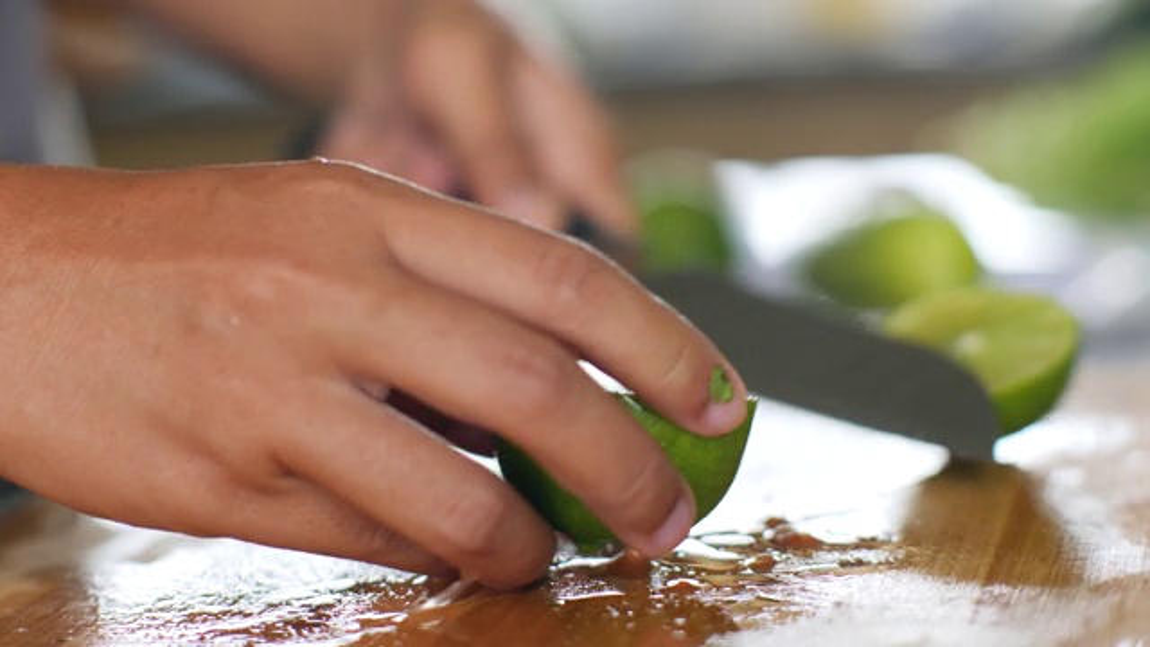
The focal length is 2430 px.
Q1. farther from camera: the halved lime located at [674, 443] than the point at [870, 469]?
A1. No

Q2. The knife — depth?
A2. 0.646m

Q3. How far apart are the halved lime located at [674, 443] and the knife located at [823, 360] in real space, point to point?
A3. 0.135m

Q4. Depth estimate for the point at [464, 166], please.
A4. 0.819m

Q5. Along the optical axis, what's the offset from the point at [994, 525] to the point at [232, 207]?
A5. -0.085m

